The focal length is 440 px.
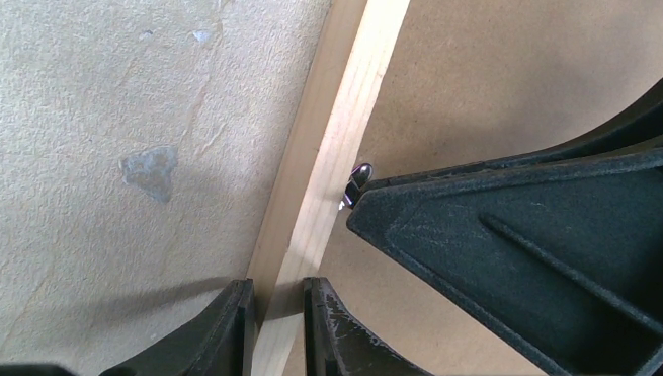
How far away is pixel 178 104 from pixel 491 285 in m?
0.101

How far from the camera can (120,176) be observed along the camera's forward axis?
0.401 feet

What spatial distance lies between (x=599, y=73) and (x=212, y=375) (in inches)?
8.98

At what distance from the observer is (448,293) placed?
0.119 metres

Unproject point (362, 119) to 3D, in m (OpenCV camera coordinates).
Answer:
(0.009, -0.021, 0.138)

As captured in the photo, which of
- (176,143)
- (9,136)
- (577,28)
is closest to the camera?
(9,136)

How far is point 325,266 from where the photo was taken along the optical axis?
0.536 ft

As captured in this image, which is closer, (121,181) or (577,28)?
(121,181)

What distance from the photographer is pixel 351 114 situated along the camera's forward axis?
13.5 cm

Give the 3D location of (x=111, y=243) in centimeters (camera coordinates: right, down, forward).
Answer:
(-6.6, 1.7, 12.6)

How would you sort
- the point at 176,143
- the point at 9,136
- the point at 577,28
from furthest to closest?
the point at 577,28 → the point at 176,143 → the point at 9,136

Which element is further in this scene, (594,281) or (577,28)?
(577,28)

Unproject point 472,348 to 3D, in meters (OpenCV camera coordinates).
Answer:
(0.075, 0.086, 0.232)

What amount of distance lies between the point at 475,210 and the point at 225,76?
0.267 ft

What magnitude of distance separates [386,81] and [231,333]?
3.92 inches

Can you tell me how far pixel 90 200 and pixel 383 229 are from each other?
0.084 meters

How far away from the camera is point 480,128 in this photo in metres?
0.183

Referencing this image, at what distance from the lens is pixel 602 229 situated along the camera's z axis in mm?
112

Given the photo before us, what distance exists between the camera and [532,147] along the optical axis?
206 mm

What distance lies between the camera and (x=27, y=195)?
4.36 inches

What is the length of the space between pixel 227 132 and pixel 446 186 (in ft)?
0.223

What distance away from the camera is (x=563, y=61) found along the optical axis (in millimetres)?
203

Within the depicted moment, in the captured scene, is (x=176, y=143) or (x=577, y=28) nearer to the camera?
(x=176, y=143)
